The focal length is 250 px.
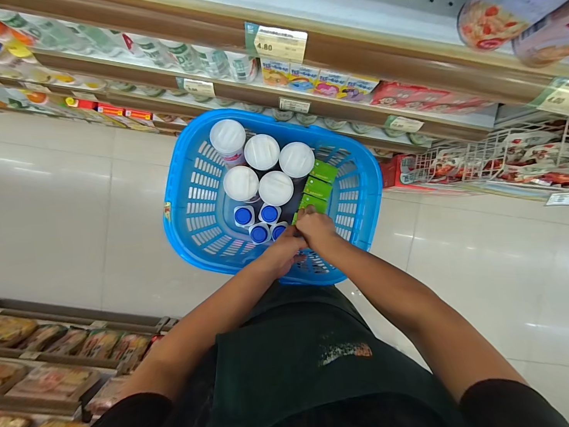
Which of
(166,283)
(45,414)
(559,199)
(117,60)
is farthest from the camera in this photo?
(166,283)

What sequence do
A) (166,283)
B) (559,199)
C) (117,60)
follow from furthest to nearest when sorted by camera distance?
(166,283)
(559,199)
(117,60)

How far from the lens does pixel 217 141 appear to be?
454 millimetres

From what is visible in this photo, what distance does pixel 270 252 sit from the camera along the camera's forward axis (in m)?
0.447

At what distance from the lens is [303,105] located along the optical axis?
0.488 meters

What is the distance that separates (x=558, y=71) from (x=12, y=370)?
1.612m

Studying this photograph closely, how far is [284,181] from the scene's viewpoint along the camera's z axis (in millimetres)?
469

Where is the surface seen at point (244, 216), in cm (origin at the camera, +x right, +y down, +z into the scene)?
(-9.3, 0.6, 57.7)

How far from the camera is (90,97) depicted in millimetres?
674

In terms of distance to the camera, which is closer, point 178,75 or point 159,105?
point 178,75

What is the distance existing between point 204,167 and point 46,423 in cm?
91.1

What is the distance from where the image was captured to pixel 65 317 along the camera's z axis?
1.186 metres

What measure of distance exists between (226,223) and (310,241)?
29.3 cm

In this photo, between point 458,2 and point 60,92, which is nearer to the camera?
point 458,2

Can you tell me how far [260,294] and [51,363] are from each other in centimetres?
107.1

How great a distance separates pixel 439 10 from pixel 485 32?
59 mm

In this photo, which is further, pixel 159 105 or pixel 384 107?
pixel 159 105

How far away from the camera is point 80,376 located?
89.9cm

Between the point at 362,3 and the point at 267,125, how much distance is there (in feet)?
0.835

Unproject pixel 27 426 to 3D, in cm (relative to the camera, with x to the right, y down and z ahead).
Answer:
(-75.3, 62.3, 72.4)

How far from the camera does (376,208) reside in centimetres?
47.9

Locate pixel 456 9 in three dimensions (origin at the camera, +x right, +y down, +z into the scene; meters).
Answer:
(0.194, -0.231, 0.279)
